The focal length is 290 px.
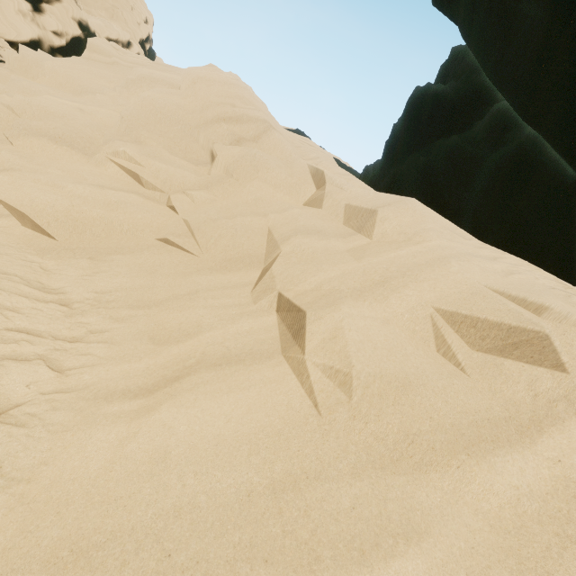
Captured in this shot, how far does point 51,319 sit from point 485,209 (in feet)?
36.0

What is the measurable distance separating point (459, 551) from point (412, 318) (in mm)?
1369

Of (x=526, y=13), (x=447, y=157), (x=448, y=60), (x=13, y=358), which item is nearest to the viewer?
(x=13, y=358)

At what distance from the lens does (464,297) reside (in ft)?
7.25

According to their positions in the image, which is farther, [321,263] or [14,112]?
[14,112]

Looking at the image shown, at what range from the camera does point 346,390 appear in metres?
1.91

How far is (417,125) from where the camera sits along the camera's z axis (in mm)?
12336

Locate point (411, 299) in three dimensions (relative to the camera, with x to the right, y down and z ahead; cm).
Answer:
(101, 9, 236)

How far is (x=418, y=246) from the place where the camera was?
118 inches

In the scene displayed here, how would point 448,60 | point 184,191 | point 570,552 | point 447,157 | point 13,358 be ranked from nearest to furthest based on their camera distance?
point 570,552
point 13,358
point 184,191
point 447,157
point 448,60

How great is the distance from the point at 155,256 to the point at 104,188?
158 cm

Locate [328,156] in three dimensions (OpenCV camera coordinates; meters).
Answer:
(0.93, -3.07, 6.70)

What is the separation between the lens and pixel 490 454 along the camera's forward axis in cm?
168

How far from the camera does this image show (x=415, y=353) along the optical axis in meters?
2.11

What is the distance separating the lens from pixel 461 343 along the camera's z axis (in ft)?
6.94

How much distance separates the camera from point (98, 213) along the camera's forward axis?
423 cm

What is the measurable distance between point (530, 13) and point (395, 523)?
8.23 m

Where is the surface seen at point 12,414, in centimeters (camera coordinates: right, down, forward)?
(-206, 95, 215)

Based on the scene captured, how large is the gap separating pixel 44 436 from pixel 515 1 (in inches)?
382

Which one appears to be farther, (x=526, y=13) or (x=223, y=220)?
(x=526, y=13)

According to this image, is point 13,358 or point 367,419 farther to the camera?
point 13,358

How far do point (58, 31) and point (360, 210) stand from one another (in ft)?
128

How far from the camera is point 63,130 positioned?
16.2 feet
